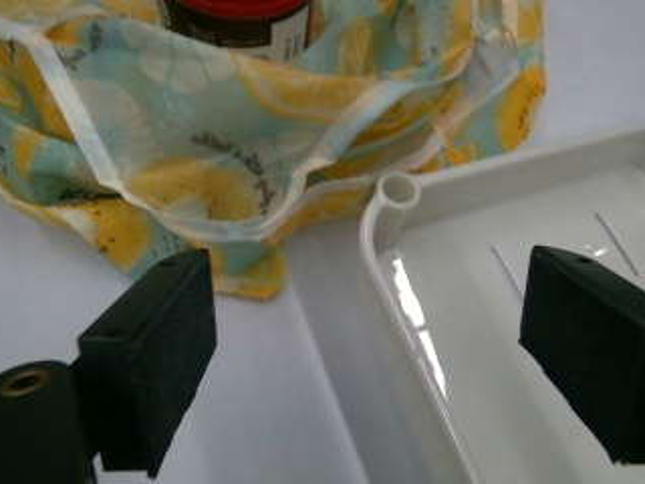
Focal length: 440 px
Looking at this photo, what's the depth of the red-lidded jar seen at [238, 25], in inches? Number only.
6.3
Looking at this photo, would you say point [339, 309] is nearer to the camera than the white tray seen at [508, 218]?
yes
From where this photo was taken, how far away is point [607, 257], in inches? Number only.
8.1
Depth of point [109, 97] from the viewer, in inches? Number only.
5.6
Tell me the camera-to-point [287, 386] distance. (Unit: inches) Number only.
6.4
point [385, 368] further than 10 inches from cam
no
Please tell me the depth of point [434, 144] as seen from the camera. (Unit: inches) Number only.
7.1
